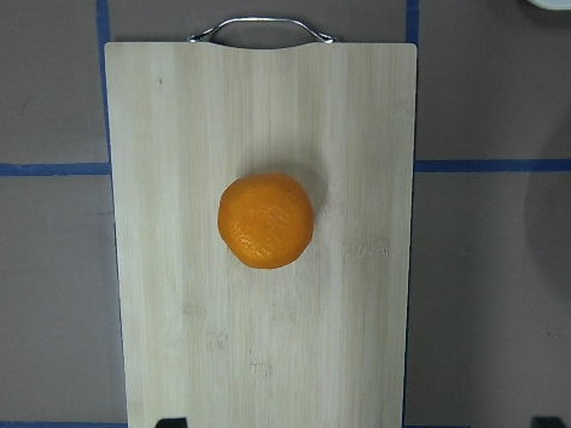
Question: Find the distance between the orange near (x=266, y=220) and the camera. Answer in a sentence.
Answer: It's roughly 387mm from the lens.

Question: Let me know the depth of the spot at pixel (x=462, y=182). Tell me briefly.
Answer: About 453mm from the camera.

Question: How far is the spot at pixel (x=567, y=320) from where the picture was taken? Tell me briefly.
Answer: 466mm or so.

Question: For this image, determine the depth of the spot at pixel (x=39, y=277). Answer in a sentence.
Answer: The depth is 491mm.

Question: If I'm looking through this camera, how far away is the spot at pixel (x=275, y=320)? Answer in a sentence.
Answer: I'd say 470mm.

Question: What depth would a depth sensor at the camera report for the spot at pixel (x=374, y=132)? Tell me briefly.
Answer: Estimated at 439mm.

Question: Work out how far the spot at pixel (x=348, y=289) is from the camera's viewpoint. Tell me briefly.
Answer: Close to 463mm.

